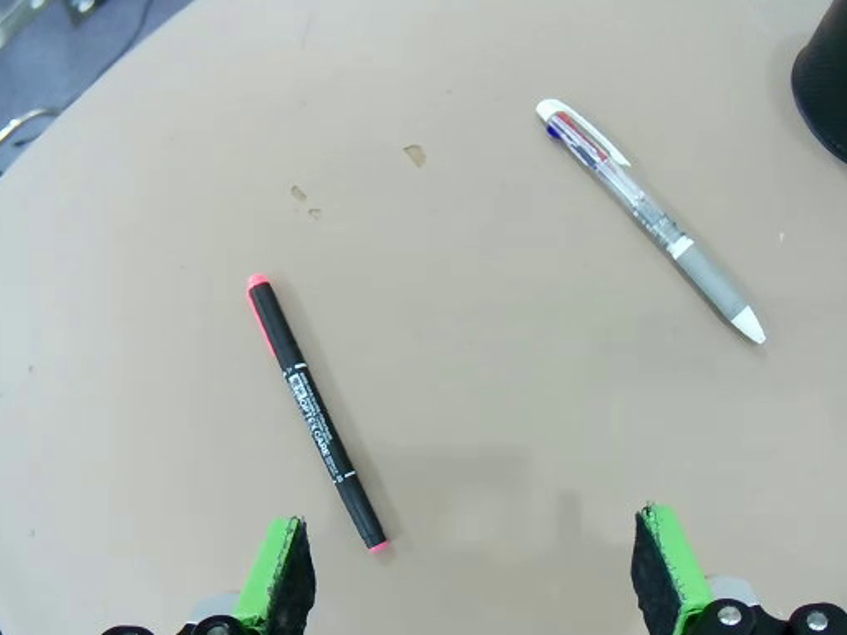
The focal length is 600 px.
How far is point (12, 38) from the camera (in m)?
1.411
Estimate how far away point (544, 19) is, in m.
0.262
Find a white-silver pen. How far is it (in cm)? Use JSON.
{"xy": [564, 123], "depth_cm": 24.9}
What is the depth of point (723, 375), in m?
0.233
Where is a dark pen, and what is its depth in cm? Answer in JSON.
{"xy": [262, 297], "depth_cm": 25.8}
